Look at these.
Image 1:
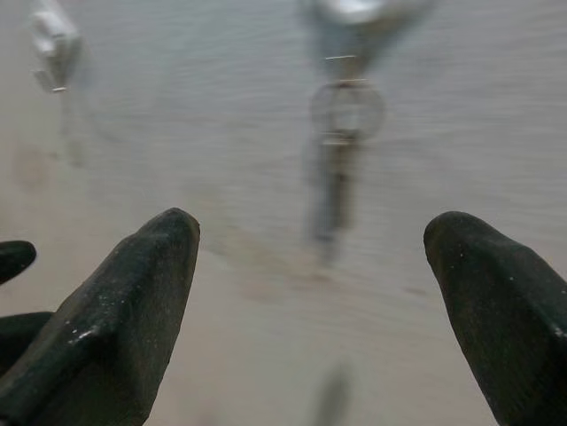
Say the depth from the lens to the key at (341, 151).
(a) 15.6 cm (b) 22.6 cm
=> a
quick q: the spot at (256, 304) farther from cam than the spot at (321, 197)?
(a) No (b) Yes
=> b
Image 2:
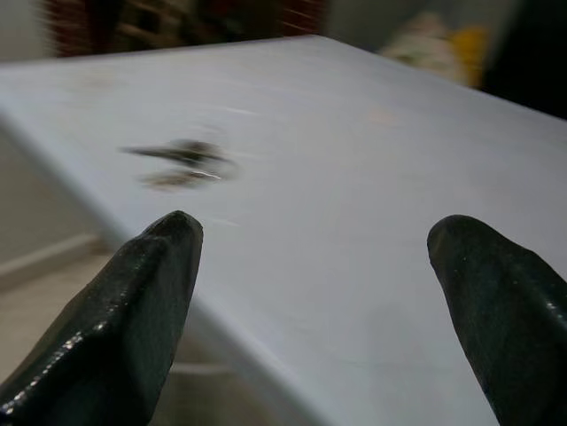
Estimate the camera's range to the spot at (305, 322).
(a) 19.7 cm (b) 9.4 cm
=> a
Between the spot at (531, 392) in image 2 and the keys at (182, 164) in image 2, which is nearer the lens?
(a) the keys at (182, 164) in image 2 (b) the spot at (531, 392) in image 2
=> b
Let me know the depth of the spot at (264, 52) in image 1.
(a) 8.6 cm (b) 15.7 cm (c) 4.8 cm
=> b
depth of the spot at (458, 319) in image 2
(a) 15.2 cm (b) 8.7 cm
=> b
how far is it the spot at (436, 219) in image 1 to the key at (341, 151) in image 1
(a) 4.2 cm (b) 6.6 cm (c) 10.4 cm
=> b
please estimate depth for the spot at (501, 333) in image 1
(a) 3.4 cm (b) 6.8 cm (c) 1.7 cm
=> b
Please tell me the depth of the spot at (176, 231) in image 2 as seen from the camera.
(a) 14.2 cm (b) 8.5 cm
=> b
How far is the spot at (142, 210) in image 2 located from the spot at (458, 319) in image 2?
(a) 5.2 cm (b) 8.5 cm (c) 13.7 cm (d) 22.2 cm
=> d
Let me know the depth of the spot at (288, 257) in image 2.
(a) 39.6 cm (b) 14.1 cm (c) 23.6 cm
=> c
